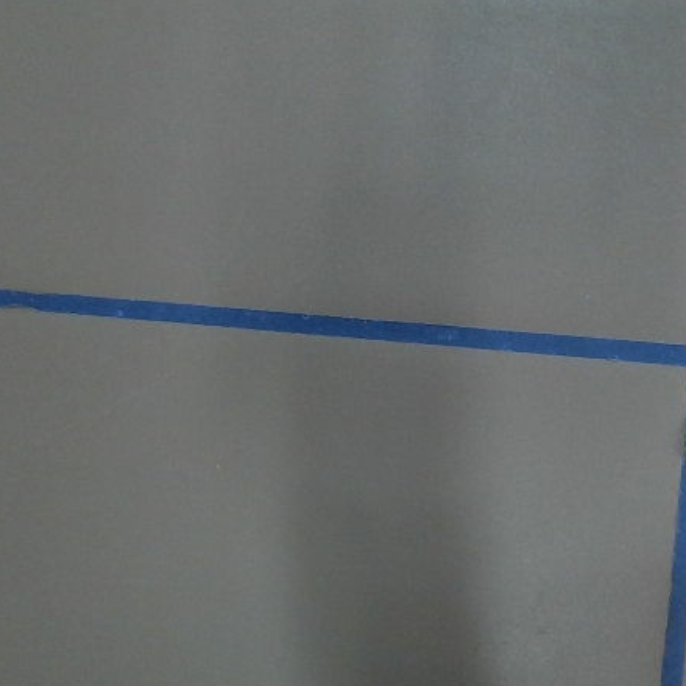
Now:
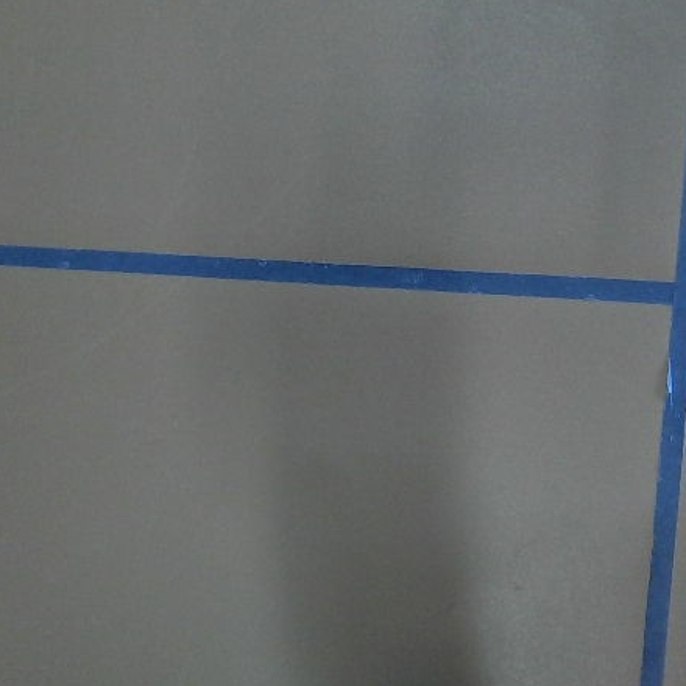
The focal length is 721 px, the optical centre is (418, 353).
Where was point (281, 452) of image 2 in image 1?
[318, 496]
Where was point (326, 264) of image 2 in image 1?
[366, 319]
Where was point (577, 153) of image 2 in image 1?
[604, 223]
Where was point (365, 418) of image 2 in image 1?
[398, 466]
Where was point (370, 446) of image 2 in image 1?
[402, 493]
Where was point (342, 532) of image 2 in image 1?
[373, 574]
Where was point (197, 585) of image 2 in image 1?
[233, 621]
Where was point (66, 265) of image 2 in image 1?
[120, 314]
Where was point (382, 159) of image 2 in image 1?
[421, 224]
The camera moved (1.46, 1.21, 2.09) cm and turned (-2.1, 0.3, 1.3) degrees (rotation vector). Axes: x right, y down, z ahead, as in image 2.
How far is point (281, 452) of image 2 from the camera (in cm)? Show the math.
Same point in image 1: (318, 496)
Lens distortion: small
Without the rotation = (318, 496) rotated by (2.1, -0.3, -1.3) degrees = (318, 471)
Shift in x = 318 − 281 = 37 px
Pixels from centre = 318 − 418 = -100 px
Depth = (focal length × move right − pixels from centre × move ahead) ÷ shift = (721 × 1.46 − (-100) × 2.09) ÷ 37 = (1052.66 − (-209)) ÷ 37 = 1261.66 ÷ 37 = 34.1 cm
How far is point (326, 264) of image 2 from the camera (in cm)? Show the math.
Same point in image 1: (366, 319)
Lens distortion: small
Without the rotation = (366, 319) rotated by (2.1, -0.3, -1.3) degrees = (361, 294)
Shift in x = 361 − 326 = 35 px
Pixels from centre = 361 − 418 = -57 px
Depth = (focal length × move right − pixels from centre × move ahead) ÷ shift = (721 × 1.46 − (-57) × 2.09) ÷ 35 = (1052.66 − (-119.13)) ÷ 35 = 1171.79 ÷ 35 = 33.5 cm
